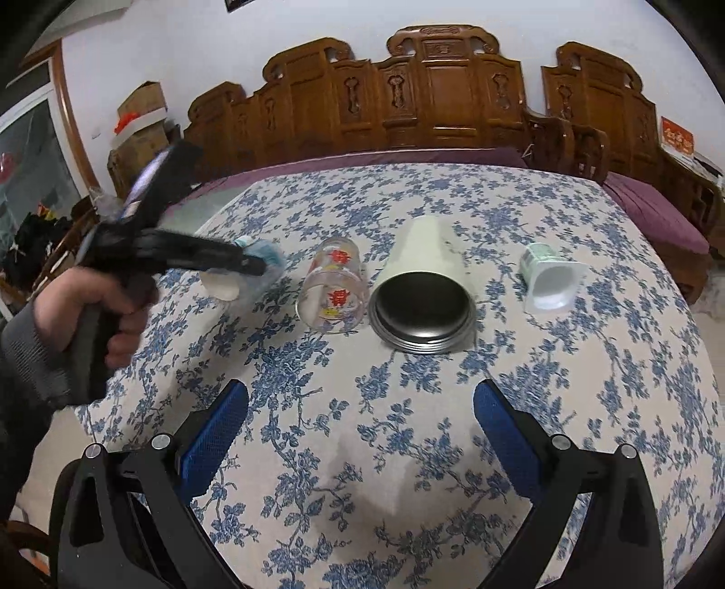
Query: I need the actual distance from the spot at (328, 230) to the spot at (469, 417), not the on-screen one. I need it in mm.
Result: 349 millimetres
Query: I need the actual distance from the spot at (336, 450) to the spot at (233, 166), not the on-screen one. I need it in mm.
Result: 1795 millimetres
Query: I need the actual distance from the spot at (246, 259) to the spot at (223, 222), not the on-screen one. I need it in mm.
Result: 449 millimetres
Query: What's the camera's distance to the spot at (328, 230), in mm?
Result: 440 millimetres
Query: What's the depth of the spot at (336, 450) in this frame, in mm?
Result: 201 millimetres
